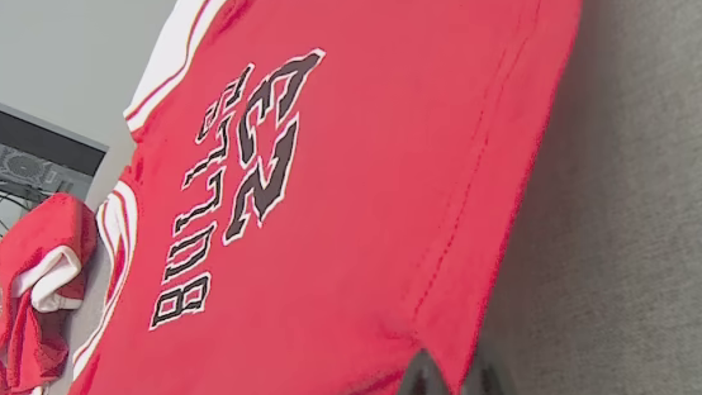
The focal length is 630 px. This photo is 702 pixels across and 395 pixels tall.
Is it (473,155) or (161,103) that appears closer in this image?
(473,155)

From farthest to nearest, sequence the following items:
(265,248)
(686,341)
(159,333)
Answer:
(159,333) → (265,248) → (686,341)

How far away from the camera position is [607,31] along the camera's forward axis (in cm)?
17.1

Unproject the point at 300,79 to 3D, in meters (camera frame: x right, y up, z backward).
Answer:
(-0.020, 0.050, -0.280)

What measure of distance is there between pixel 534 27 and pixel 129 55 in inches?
35.91

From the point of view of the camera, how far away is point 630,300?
5.46 inches

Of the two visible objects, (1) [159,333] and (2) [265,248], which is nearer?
(2) [265,248]

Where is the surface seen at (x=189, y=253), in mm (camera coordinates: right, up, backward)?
(-76, -28, -311)

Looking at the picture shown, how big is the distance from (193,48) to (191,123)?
0.066 metres

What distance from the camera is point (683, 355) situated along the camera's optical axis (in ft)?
0.409

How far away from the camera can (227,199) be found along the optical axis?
29.9 centimetres

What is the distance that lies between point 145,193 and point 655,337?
36.5 centimetres

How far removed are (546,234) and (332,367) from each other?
0.074 m

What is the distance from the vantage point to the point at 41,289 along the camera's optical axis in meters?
0.523

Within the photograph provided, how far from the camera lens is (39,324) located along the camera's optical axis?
21.25 inches

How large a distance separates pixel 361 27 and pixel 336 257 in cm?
10.0

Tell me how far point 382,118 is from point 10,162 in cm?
148.7

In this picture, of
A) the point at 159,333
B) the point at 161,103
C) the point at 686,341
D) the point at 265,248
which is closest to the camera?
the point at 686,341

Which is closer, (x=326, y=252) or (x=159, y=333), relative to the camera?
(x=326, y=252)

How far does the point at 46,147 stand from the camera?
1.495 metres

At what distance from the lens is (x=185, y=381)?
0.254 metres

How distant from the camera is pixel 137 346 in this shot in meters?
0.308

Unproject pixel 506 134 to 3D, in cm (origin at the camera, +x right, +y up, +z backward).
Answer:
(4.2, 1.7, -16.6)
